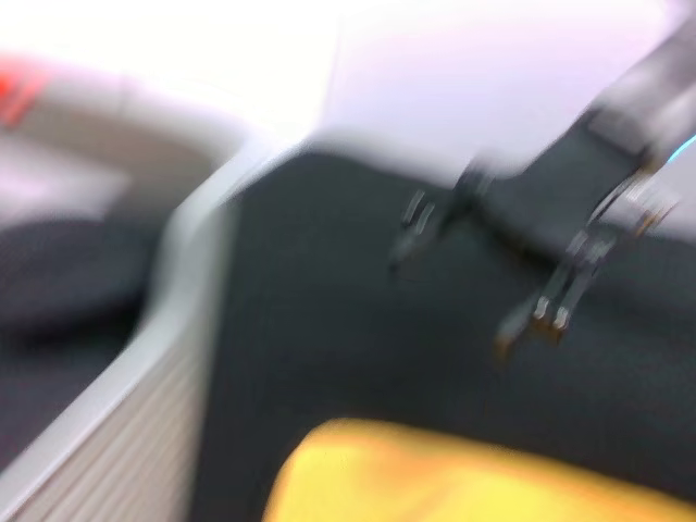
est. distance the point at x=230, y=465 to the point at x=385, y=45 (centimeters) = 58
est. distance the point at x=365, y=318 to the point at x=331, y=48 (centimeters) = 41
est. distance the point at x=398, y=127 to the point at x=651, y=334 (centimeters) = 42
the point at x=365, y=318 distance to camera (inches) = 22
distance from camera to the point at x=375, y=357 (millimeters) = 523
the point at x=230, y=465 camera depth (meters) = 0.41
